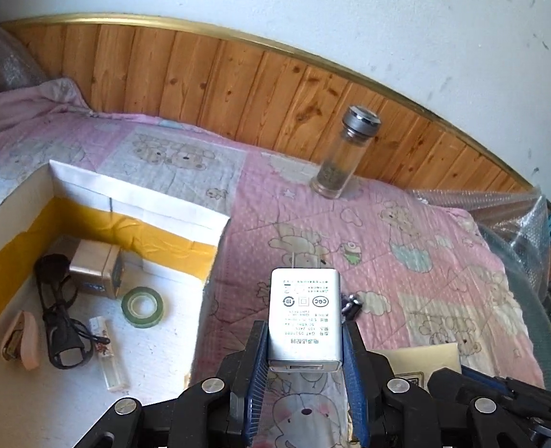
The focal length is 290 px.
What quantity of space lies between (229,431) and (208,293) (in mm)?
159

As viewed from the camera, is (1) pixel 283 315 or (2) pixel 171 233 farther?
(2) pixel 171 233

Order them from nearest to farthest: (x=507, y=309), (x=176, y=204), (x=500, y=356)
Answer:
1. (x=176, y=204)
2. (x=500, y=356)
3. (x=507, y=309)

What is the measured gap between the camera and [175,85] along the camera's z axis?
548 millimetres

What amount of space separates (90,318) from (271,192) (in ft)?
1.21

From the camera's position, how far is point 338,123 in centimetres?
62.3

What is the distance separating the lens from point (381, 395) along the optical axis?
0.231 feet

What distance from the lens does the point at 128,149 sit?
0.50m

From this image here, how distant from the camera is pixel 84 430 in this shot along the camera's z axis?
0.588 ft

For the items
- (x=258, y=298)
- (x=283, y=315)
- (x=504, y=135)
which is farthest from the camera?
(x=504, y=135)

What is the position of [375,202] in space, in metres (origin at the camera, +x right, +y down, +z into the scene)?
(0.226, -0.051, 0.642)

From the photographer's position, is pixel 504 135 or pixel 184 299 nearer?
pixel 184 299

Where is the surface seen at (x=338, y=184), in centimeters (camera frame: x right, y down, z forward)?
(12.4, -8.1, 57.7)

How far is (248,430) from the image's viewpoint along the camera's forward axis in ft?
0.21

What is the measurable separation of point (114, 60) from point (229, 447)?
0.68 metres

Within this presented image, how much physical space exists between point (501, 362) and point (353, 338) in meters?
0.54

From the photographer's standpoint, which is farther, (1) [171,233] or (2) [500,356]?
(2) [500,356]

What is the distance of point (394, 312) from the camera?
413 millimetres

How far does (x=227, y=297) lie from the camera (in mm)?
348

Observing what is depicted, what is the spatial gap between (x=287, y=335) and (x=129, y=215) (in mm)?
240

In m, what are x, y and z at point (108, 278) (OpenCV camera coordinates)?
(-0.173, 0.051, 0.265)

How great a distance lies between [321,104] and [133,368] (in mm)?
579

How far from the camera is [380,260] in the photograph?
496 millimetres
